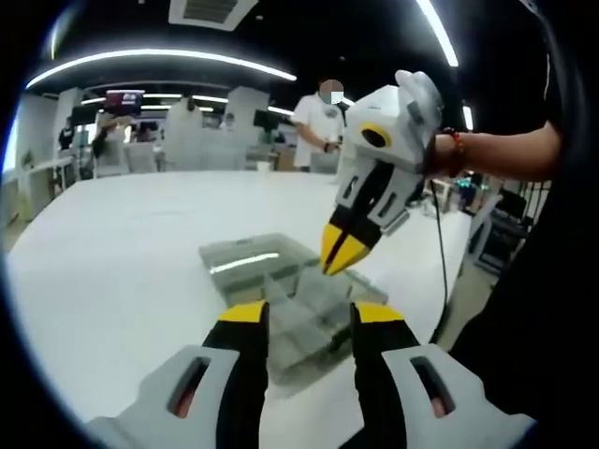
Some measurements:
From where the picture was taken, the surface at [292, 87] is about 165.3in away.
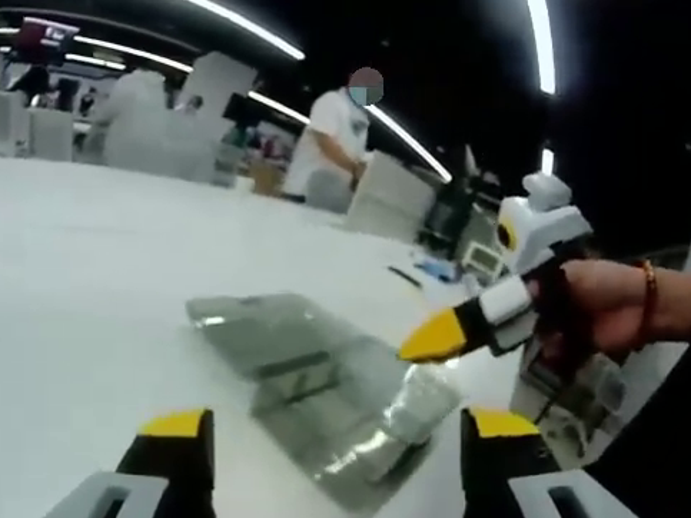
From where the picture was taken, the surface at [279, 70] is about 179.0in away.
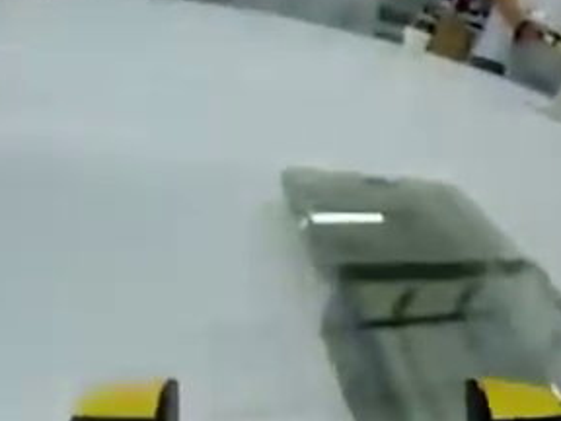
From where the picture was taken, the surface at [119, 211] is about 11.1in away.
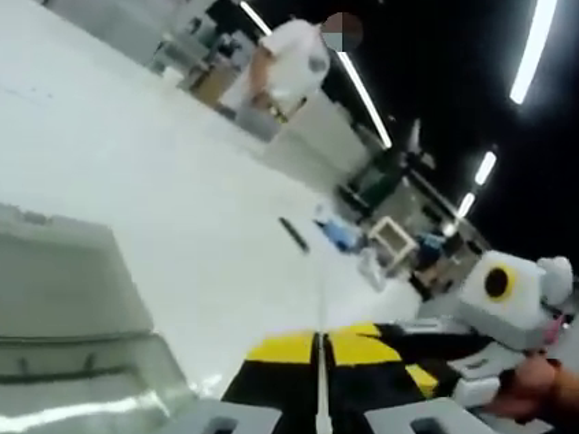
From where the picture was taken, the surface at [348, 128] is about 52.9in away.
